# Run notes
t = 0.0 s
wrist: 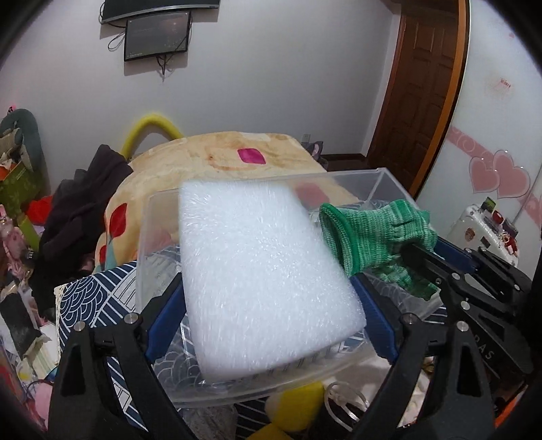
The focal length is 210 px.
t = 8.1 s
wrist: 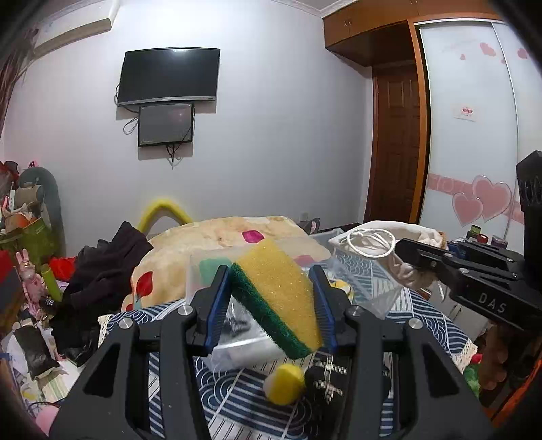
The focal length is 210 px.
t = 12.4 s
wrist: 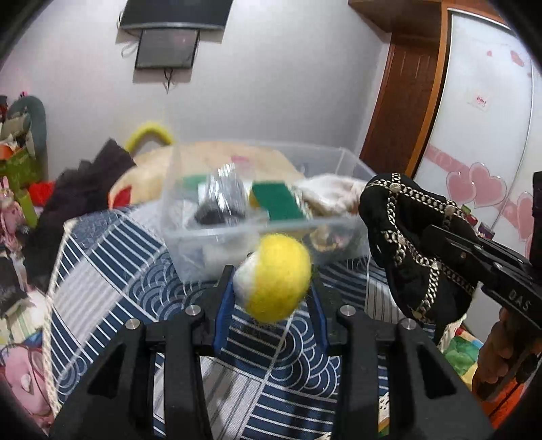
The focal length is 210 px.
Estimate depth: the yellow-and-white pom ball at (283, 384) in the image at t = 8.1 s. 6.0 inches.
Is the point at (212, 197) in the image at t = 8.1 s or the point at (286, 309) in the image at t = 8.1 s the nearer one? The point at (286, 309) in the image at t = 8.1 s.
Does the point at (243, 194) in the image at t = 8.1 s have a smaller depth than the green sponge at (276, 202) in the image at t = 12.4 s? No.
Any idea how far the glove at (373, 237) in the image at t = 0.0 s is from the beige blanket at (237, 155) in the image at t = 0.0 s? 24.2 inches.
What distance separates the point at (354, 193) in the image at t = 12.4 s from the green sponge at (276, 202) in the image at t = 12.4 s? 3.2 inches.
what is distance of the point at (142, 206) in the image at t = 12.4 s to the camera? 9.3 inches.
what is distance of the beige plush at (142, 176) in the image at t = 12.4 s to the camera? 19.6 inches.
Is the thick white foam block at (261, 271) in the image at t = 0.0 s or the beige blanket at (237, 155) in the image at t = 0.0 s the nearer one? The thick white foam block.
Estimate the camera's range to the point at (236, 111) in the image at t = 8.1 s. 56.3 inches.
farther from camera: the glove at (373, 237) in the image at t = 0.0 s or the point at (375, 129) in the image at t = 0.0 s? The point at (375, 129) in the image at t = 0.0 s.
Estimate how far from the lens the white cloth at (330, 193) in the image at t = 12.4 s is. 8.5 inches.
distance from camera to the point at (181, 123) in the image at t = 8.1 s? 48.2 inches.
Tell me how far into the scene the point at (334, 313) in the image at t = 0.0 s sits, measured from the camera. 3.4 inches.
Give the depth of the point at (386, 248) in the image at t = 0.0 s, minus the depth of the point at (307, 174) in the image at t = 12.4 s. -7.5 inches.
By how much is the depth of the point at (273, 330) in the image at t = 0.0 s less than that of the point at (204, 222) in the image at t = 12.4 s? 3.5 inches.
